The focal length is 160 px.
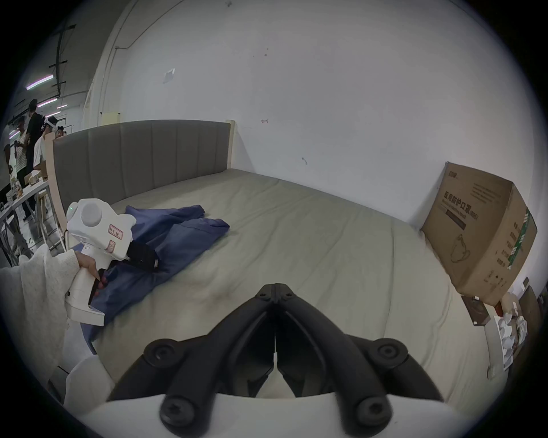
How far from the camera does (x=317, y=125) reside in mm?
882

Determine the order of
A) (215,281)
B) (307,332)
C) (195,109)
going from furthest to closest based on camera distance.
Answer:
(195,109), (215,281), (307,332)

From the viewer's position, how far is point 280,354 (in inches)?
3.24

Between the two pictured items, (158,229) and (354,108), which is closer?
(158,229)

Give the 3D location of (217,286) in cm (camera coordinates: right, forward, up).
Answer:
(-11.6, 30.0, -13.7)

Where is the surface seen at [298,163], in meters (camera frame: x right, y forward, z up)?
(0.166, 1.030, 0.373)

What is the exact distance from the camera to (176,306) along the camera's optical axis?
23.5cm

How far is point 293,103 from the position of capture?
0.878m

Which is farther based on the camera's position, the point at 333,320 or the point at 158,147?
the point at 158,147

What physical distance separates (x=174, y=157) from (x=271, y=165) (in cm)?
64.7

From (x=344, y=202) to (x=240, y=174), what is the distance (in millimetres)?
716

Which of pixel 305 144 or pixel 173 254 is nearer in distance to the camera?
pixel 173 254

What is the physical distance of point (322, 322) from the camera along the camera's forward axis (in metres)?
0.065

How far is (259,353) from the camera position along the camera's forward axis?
0.067 meters

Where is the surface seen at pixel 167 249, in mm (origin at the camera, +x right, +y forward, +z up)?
(-247, 320, -71)

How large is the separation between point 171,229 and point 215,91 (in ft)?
4.275

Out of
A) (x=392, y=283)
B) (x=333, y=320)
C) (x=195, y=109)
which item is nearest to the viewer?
(x=333, y=320)

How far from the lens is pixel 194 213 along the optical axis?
489mm

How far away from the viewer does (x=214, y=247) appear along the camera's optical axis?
402mm

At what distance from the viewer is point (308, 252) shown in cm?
44.2

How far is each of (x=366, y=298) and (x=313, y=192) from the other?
0.739 metres

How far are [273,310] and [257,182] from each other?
0.918 metres

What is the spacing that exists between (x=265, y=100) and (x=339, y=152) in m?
0.624
